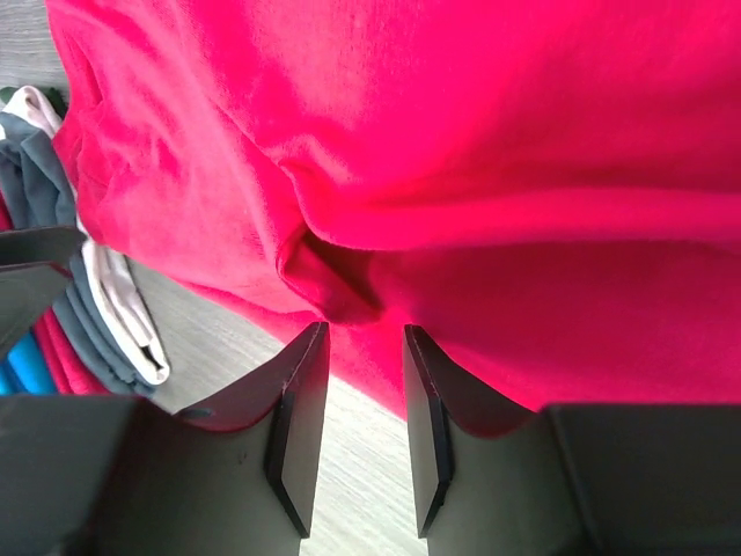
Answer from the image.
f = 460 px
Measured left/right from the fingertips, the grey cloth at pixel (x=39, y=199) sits 8 inches left.
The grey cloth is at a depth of 12 inches.
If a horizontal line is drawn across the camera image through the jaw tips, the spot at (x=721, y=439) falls below it.
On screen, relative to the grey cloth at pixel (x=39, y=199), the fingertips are lower.
